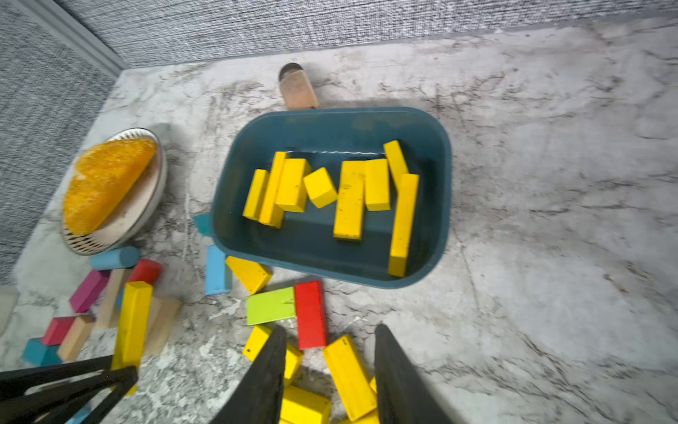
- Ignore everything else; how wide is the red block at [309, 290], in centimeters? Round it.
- 3 cm
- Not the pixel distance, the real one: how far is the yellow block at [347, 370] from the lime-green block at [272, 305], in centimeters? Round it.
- 10 cm
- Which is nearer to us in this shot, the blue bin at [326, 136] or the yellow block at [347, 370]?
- the yellow block
